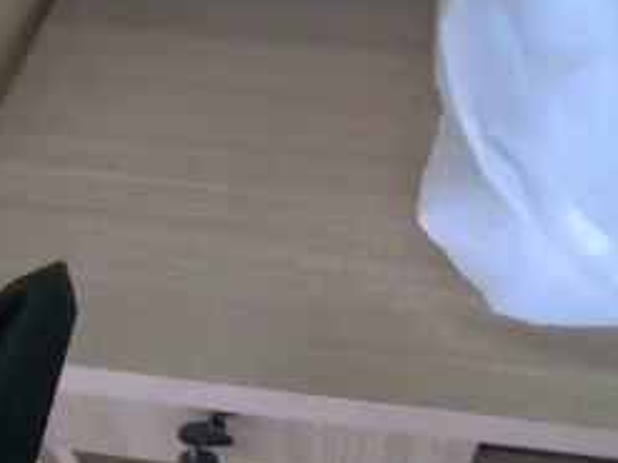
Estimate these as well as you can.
If I'm looking through this camera, how far away is the surface at [148, 436] (centimetres)? Round it. 48 cm.
How much distance lies between the surface at [549, 228] and the surface at [148, 436], point to point (centimetres)? Round it. 25 cm.
Less than 28 cm between the lens and the surface at [394, 158]? (yes/no) No.
